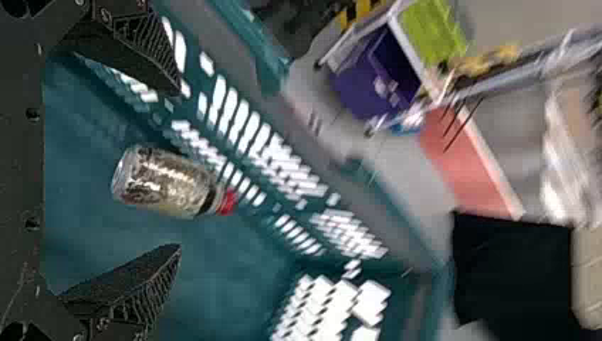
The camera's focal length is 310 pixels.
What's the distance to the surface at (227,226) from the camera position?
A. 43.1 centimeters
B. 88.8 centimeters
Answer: A.
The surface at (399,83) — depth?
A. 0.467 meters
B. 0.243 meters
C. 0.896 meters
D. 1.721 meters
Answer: D.
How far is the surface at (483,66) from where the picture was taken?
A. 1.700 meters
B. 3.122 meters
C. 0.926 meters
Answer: A.
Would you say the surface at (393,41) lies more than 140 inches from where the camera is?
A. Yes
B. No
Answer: B.
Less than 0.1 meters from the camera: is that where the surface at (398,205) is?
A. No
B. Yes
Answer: A.
